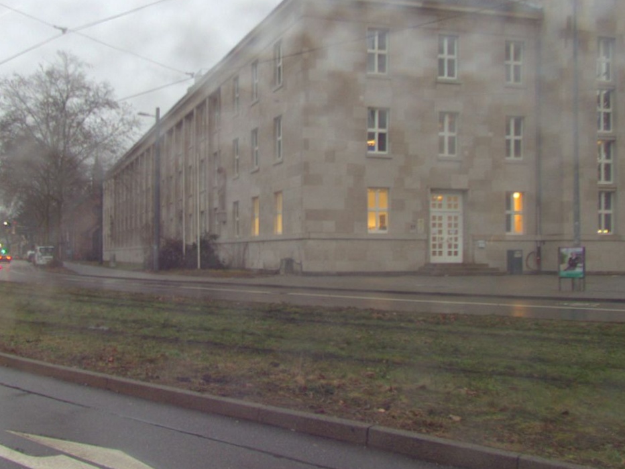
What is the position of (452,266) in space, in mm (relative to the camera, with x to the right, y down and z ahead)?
(6032, 1353, 31367)

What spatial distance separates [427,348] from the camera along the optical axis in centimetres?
977

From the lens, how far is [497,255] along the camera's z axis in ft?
110

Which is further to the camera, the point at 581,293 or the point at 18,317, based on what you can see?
the point at 581,293

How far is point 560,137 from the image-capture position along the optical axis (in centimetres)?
3355

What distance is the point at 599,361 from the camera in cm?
892

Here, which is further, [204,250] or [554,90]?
[204,250]

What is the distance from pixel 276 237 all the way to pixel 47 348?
77.2ft

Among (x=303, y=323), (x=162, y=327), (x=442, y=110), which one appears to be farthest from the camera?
(x=442, y=110)

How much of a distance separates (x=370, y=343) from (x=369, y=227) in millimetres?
20896

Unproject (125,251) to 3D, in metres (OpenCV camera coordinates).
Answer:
(-21.67, 1.93, 75.38)

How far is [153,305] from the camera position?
54.6ft

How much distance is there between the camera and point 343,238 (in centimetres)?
3014

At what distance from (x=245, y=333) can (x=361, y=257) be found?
19.5 meters

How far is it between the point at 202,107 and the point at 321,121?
58.7 feet

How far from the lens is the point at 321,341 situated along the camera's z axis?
32.8 ft

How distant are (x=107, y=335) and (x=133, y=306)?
20.5 feet

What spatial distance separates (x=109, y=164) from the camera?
4924 cm

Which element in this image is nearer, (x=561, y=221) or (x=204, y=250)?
(x=561, y=221)

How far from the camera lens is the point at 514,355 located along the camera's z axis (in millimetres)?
9317

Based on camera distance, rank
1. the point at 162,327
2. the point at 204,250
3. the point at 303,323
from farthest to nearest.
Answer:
1. the point at 204,250
2. the point at 303,323
3. the point at 162,327

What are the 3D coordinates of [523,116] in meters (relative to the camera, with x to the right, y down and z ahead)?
(9.77, -5.44, 34.37)

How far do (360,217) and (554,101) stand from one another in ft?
35.7
